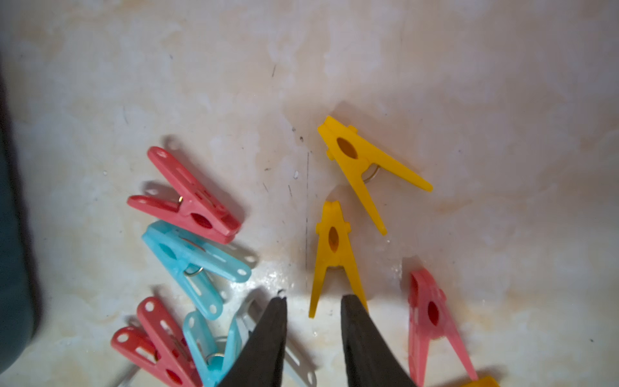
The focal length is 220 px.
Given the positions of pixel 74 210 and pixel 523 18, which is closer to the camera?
pixel 523 18

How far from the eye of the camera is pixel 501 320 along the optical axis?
0.111m

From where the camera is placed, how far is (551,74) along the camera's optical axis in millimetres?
96

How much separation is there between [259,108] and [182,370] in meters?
0.138

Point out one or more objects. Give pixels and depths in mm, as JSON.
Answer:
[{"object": "yellow clothespin", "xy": [333, 255], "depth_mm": 107}]

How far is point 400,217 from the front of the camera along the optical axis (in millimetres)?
109

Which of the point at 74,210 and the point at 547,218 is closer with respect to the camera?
the point at 547,218

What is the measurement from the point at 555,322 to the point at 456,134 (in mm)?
103

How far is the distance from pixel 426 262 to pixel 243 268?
0.312ft

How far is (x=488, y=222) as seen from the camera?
10.6cm

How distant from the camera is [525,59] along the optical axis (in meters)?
0.096

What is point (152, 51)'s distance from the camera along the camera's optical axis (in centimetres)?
11.0

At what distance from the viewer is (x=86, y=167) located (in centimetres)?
12.1

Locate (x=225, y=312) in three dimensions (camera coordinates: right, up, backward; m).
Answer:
(-0.048, -0.064, -0.125)

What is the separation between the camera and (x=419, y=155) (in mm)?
105

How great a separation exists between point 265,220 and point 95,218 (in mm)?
100

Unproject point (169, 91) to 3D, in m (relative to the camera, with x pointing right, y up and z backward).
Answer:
(-0.072, 0.048, -0.111)
